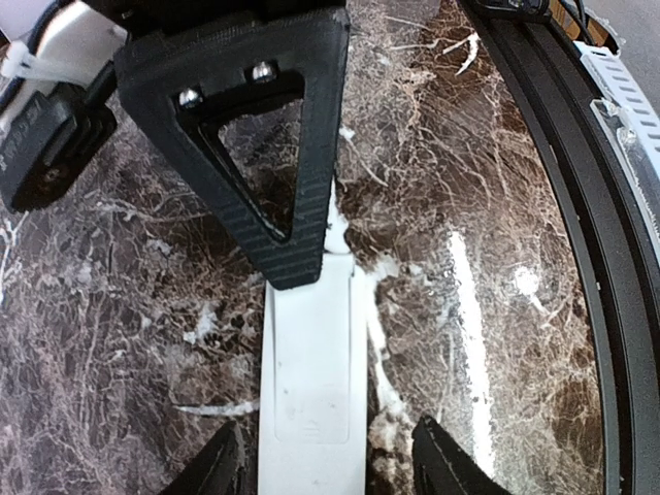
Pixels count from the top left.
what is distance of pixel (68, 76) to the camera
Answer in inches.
3.7

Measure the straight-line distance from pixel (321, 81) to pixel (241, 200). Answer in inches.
1.6

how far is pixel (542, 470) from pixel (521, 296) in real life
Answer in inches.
3.0

